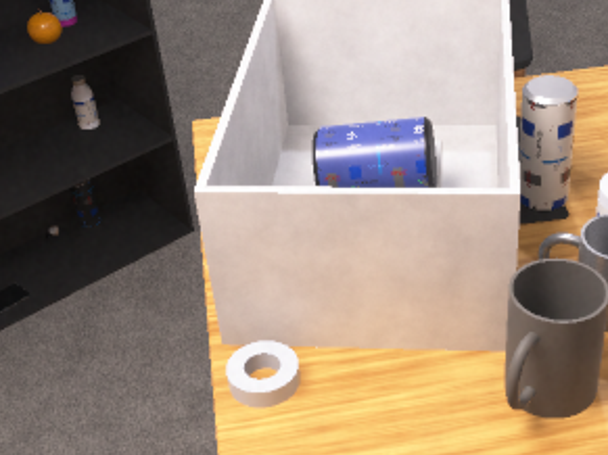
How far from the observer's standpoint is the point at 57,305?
2.393 metres

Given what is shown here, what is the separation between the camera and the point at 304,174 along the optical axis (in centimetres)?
113.8

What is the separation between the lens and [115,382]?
2.174m

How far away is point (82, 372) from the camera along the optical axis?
220.8cm

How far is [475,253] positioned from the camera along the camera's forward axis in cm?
83.3

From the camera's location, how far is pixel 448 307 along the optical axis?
87.3 centimetres

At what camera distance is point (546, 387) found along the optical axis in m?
0.810

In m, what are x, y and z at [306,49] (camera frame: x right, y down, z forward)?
(0.002, -0.200, 1.159)

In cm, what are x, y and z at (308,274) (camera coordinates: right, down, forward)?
(0.3, 4.0, 87.0)

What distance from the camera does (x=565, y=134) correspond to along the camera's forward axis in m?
0.994

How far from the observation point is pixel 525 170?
1.030 meters
